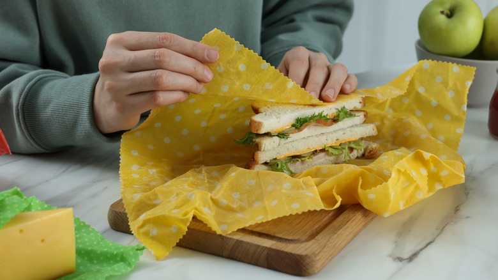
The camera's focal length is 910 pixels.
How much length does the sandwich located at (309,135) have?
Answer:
13.0 centimeters.
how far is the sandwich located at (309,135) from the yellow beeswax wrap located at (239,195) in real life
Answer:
12.3 centimeters.
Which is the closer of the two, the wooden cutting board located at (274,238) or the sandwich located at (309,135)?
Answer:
The wooden cutting board.
